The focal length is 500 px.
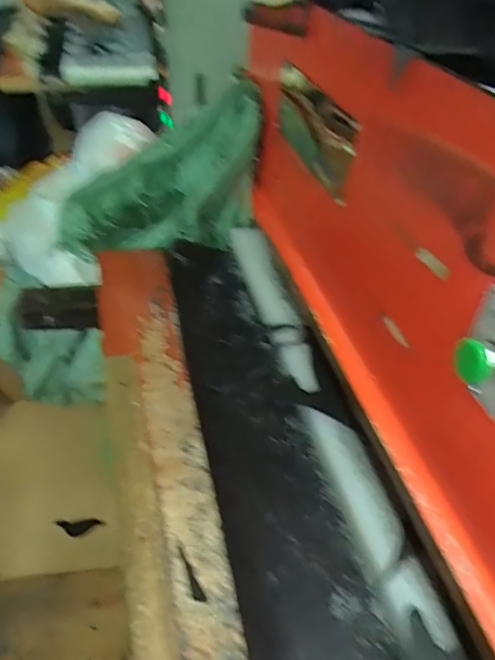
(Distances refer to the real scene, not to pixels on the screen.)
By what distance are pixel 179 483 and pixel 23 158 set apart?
61.91 inches

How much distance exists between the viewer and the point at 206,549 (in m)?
0.496

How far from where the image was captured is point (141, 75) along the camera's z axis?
4.167 ft

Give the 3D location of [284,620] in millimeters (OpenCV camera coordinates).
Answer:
(34, 268, 465)

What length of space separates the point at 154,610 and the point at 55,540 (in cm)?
128.2

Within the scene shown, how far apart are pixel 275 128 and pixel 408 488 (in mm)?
640

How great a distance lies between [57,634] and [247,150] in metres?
1.187

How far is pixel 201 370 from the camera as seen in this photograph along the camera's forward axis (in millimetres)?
736

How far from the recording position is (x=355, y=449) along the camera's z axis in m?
0.576

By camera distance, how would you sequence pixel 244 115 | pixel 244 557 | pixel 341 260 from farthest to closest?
pixel 244 115
pixel 341 260
pixel 244 557

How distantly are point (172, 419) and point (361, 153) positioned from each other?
381 mm

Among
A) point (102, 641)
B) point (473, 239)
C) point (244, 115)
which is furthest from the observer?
point (102, 641)

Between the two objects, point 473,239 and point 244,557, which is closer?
point 473,239

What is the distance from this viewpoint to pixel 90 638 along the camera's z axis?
1200mm

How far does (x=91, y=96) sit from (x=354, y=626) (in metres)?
1.318

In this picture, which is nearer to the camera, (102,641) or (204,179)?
(204,179)

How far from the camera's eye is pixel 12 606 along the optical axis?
124.1 centimetres

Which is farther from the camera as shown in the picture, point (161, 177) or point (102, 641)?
point (102, 641)

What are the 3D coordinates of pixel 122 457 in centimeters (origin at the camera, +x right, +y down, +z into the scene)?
(-12.7, 12.9, 51.0)

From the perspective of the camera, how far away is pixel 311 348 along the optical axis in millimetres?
687

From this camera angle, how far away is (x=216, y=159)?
92.3cm

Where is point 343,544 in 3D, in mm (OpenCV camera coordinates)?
(103, 229, 537)

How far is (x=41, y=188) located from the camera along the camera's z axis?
1509mm
